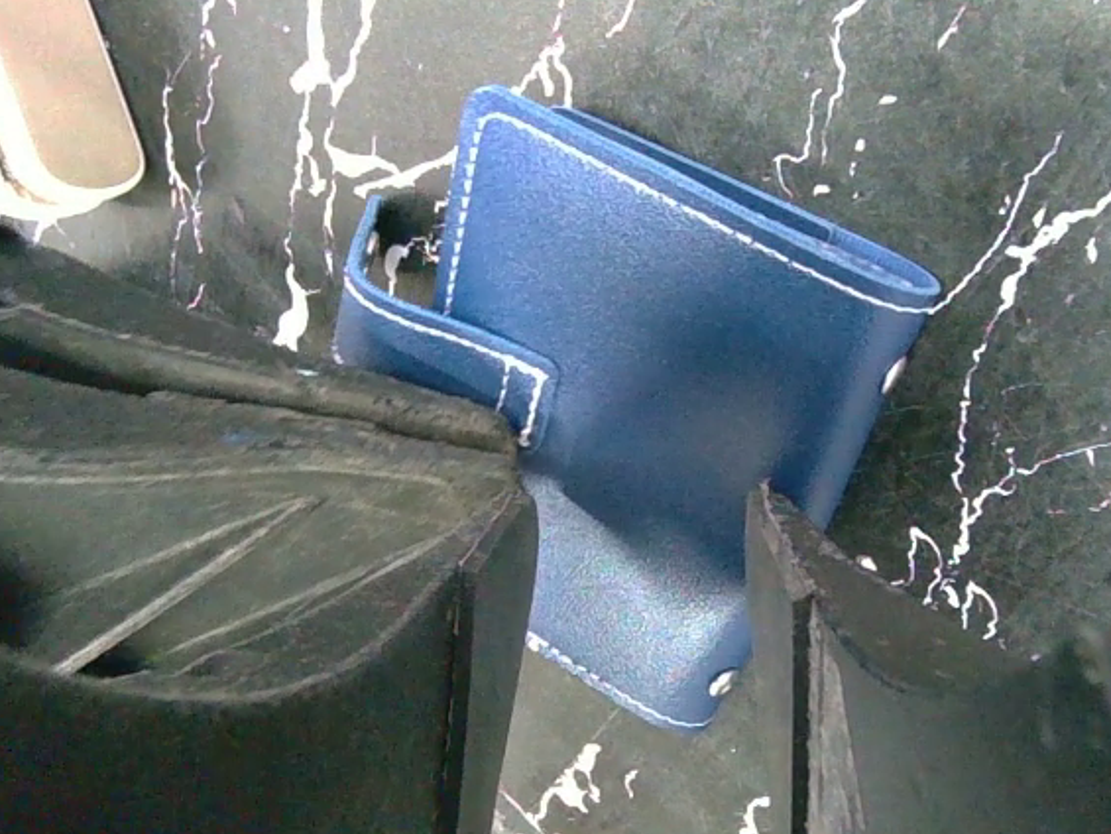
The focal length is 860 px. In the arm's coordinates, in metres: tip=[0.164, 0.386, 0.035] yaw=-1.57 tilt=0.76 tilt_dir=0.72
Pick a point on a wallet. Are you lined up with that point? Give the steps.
Wallet: at (677, 325)
Spot straight below the gripper: (638, 508)
Gap right in the image ≈ 0.010 m
Gap up in the image ≈ 0.034 m
Image right, in the arm's axes = (cos(yaw), sin(yaw)) = (cos(-1.57), sin(-1.57)) = (0.001, -1.000)
Image up, in the arm's axes = (-sin(yaw), cos(yaw)) = (1.000, 0.001)
Move = gap right × image right + gap up × image up = 0.010 × (0.001, -1.000) + 0.034 × (1.000, 0.001) = (0.034, -0.010) m
New position = tip + move = (0.164, 0.386) + (0.034, -0.010) = (0.198, 0.376) m
Length of the move = √(0.034² + (-0.010)²) = 0.035 m
Lined up (within 0.02 m)? 0.035 ≥ 0.02, so no
